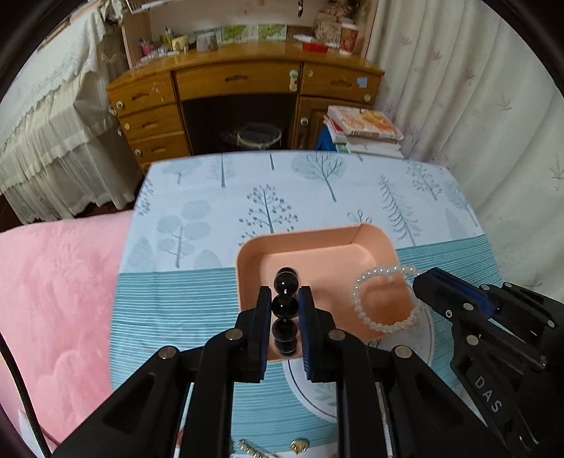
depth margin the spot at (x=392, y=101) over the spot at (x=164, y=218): 400 mm
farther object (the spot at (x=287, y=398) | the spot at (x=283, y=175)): The spot at (x=283, y=175)
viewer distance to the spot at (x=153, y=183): 320 mm
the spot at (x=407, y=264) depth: 270 mm
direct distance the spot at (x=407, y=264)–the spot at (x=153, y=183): 424 mm
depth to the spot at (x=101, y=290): 335 mm
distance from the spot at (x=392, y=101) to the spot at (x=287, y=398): 1013 mm
